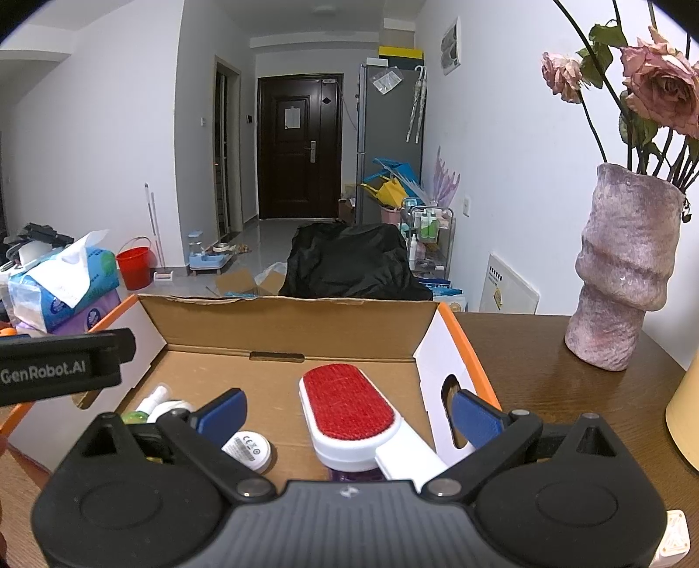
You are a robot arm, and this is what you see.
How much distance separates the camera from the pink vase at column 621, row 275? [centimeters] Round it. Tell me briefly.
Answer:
The pink vase at column 621, row 275 sits about 26 cm away.
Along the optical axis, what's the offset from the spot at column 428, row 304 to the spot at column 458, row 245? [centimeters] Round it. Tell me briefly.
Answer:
Just about 141 cm.
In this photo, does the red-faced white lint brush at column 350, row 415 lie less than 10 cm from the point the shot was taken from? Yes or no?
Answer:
No
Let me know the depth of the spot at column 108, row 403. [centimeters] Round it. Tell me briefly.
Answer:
It's 22 cm away.
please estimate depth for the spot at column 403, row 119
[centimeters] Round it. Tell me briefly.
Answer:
Approximately 237 cm.
